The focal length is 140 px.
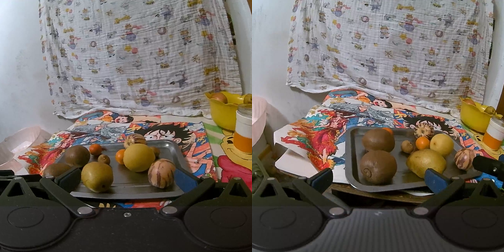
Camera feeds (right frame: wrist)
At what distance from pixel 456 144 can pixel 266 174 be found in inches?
40.32

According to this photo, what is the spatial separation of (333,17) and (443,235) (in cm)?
73.6

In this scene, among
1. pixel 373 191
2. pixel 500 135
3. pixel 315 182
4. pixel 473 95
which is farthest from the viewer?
pixel 473 95

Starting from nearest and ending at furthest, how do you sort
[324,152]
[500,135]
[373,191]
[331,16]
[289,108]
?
[373,191] → [324,152] → [500,135] → [331,16] → [289,108]

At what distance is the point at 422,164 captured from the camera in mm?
224

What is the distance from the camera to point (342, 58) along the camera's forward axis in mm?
572

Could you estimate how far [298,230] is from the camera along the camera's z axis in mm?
39

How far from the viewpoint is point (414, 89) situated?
1.964ft

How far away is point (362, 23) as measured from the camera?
0.496 metres

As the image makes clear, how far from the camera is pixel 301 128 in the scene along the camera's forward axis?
30.4 cm

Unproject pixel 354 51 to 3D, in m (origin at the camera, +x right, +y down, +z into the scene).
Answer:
(-0.101, -0.321, 0.553)

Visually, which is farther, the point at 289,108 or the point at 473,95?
the point at 289,108

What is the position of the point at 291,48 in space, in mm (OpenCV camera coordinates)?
(-448, -409, 566)

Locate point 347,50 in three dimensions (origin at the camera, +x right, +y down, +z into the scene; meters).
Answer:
(-0.130, -0.331, 0.554)

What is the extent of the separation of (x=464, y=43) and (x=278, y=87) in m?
1.001

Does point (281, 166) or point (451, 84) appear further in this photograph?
point (451, 84)

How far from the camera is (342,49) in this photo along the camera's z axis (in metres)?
0.555

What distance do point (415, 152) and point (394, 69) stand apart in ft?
1.402

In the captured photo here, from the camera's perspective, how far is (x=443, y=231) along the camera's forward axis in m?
0.040

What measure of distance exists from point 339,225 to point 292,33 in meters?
0.831

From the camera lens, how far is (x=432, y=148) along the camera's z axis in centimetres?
29.7

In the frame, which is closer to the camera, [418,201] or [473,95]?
[418,201]

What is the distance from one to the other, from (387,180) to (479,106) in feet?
2.115
